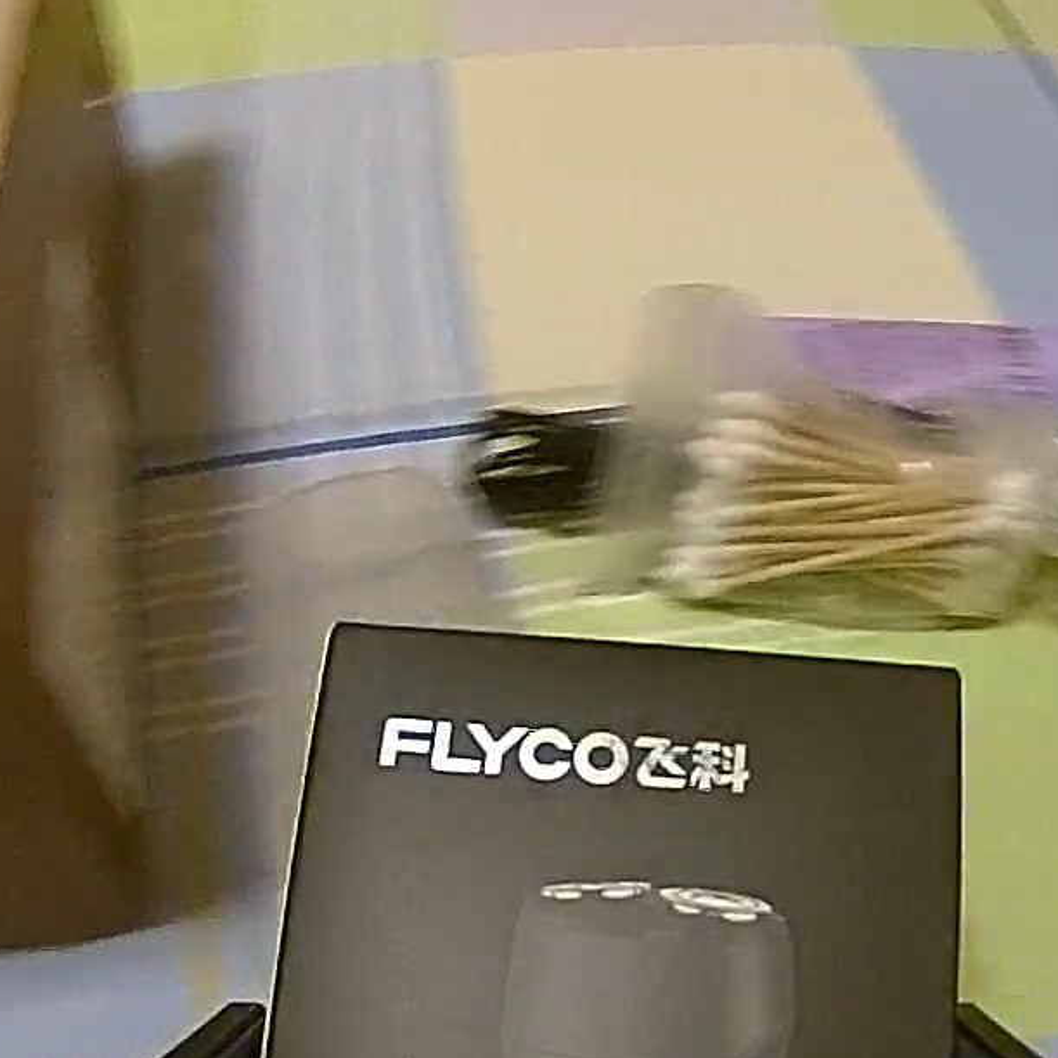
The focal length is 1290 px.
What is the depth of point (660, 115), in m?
0.382
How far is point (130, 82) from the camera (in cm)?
38.1
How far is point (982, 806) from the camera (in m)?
0.261
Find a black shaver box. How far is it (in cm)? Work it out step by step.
Position in the image: (620, 980)
Opposite edges: (275, 988), (951, 1037)
Size in pixels = sqrt((951 - 275)^2 + (1037 - 988)^2) = 678 px
Physical size ≈ 7.0 cm
Distance = focal length * physical size / size in pixels = 1290 * 7.0 / 678 = 13.3 cm
